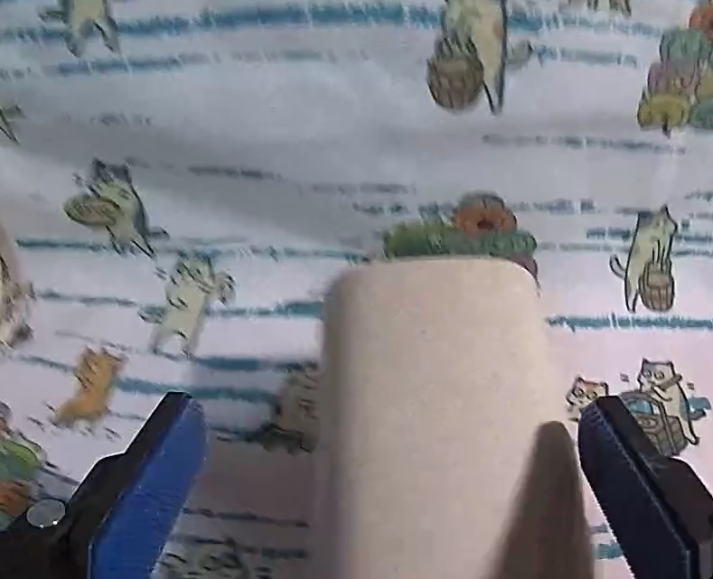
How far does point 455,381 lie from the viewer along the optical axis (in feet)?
0.41

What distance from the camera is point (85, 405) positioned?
0.669 feet

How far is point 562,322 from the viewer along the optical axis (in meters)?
0.23

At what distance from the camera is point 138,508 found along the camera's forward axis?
3.22 inches

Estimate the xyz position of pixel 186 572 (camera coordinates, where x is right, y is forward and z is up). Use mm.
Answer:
(-55, 157, -92)

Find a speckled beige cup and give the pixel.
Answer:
(444, 443)

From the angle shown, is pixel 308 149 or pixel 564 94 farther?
pixel 308 149

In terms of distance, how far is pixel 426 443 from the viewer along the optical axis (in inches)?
4.55

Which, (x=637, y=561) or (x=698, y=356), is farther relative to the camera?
(x=698, y=356)

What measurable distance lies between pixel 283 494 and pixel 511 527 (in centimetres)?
9.7

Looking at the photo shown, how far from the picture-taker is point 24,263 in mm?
249

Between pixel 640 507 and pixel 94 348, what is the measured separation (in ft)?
0.72

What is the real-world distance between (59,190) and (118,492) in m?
0.18

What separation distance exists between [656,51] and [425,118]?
8.8cm

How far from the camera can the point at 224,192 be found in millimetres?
214

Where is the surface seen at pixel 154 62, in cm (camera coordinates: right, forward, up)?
(-7.1, 17.2, 7.7)

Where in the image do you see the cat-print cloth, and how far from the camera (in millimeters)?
(299,81), 177 millimeters

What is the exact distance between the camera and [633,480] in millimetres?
83

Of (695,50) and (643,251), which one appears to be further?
(643,251)
